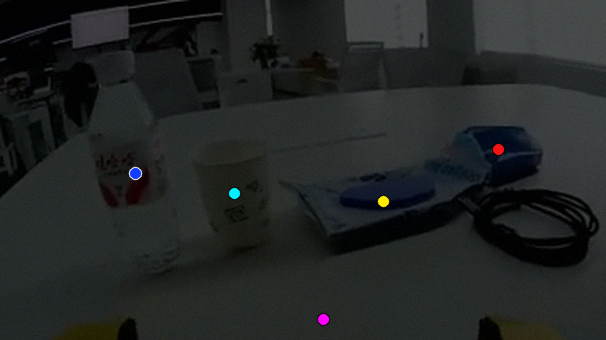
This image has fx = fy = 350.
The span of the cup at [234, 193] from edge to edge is 0.06 m.
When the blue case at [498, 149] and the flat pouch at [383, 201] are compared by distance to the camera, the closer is the flat pouch.
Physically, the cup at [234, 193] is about 0.10 m in length.
